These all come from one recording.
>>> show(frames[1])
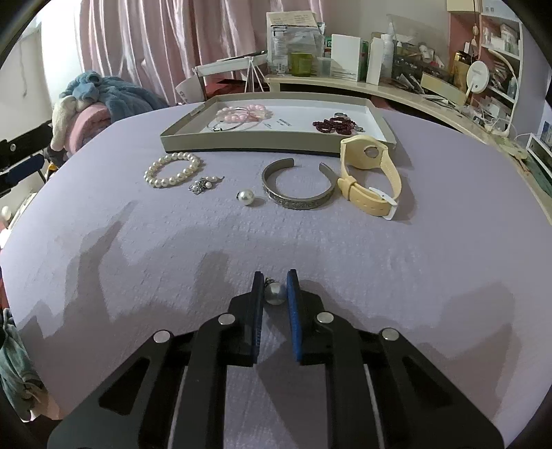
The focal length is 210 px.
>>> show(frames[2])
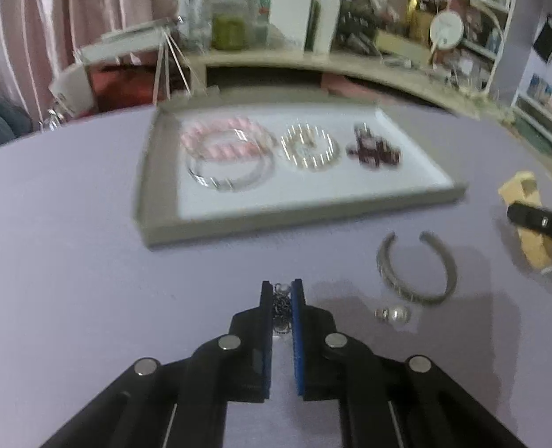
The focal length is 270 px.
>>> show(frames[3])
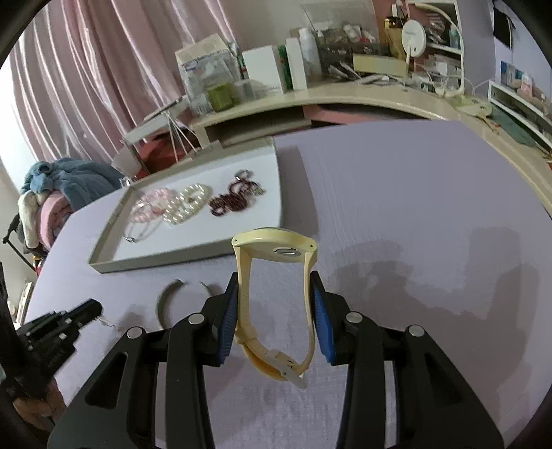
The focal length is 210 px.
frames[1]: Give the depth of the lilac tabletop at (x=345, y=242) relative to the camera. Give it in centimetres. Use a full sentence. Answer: The lilac tabletop at (x=345, y=242) lies at roughly 14.7 cm from the camera.
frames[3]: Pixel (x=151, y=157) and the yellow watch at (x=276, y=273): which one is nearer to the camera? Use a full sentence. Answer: Measured from the camera, the closer of pixel (x=151, y=157) and the yellow watch at (x=276, y=273) is the yellow watch at (x=276, y=273).
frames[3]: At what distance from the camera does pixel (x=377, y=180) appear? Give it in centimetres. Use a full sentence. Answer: Looking through the camera, pixel (x=377, y=180) is about 23.2 cm away.
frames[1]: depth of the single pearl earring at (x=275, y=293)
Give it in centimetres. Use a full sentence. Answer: The camera sees the single pearl earring at (x=275, y=293) at a depth of 11.7 cm.
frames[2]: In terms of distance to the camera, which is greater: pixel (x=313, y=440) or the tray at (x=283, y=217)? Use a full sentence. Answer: Measured from the camera, the farther of pixel (x=313, y=440) and the tray at (x=283, y=217) is the tray at (x=283, y=217).
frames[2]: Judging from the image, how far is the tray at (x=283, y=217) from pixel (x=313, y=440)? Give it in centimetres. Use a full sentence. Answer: Between the tray at (x=283, y=217) and pixel (x=313, y=440), the distance is 14.2 cm.
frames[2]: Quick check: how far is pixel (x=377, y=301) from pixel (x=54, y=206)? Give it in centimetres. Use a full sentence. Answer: The distance from pixel (x=377, y=301) to pixel (x=54, y=206) is 28.7 cm.
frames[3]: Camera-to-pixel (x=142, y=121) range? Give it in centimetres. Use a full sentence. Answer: The range from the camera to pixel (x=142, y=121) is 84.5 cm.
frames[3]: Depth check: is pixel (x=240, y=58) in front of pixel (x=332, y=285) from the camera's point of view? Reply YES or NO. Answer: NO
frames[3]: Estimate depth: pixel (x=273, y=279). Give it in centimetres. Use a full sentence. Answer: The estimated depth of pixel (x=273, y=279) from the camera is 18.1 cm.
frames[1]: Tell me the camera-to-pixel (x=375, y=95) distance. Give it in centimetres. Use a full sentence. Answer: Relative to the camera, pixel (x=375, y=95) sits at a depth of 55.0 cm.
